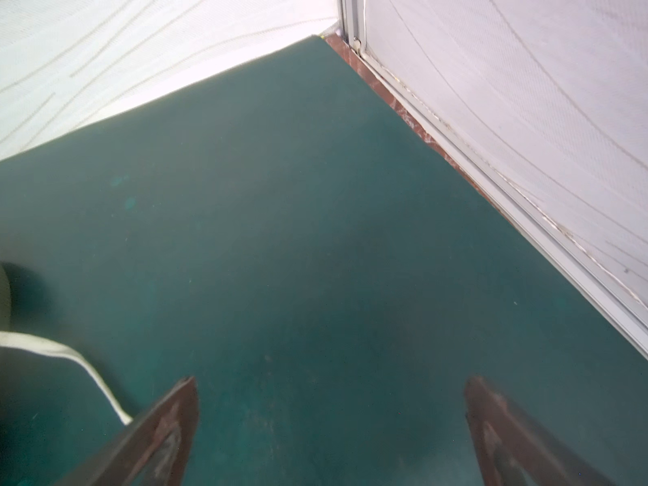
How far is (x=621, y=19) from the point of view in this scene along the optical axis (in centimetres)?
15.7

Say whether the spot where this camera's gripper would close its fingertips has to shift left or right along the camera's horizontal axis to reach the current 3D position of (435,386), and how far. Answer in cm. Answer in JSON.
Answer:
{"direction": "right", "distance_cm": 7.4}

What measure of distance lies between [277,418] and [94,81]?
1.557ft

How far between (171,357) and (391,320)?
171 mm

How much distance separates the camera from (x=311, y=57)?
41.1 cm

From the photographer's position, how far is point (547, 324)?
7.62 inches

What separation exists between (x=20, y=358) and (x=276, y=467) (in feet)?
0.76

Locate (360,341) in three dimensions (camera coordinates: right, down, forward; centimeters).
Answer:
(2.7, 6.7, 20.0)

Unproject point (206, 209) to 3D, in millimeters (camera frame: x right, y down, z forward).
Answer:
(-122, -33, 282)

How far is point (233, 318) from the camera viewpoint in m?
0.22

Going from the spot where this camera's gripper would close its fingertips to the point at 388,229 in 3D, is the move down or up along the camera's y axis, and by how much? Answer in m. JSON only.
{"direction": "up", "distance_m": 0.061}

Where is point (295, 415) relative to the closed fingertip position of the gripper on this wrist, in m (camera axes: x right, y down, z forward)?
(-0.019, 0.057, 0.086)

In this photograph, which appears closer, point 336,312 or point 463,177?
point 336,312

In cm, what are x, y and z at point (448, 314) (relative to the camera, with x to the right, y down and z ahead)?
(9.2, 4.9, 20.3)

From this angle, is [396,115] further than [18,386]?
Yes

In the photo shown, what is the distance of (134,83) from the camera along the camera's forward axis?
0.40 meters

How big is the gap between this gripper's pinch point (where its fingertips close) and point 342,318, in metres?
0.12

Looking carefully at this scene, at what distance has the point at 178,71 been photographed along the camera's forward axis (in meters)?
0.40

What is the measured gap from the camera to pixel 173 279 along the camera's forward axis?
24.4cm

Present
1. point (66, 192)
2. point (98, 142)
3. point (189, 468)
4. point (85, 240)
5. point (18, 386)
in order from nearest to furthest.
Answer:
1. point (189, 468)
2. point (18, 386)
3. point (85, 240)
4. point (66, 192)
5. point (98, 142)

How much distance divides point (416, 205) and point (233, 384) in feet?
0.68

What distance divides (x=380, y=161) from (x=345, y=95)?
4.92 inches

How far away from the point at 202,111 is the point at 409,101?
0.908 feet

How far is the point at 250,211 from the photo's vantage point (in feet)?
0.89

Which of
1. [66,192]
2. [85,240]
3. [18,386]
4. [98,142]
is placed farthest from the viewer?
[98,142]

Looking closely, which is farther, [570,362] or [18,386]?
[18,386]

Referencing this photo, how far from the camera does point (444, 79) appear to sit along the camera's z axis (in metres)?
0.30
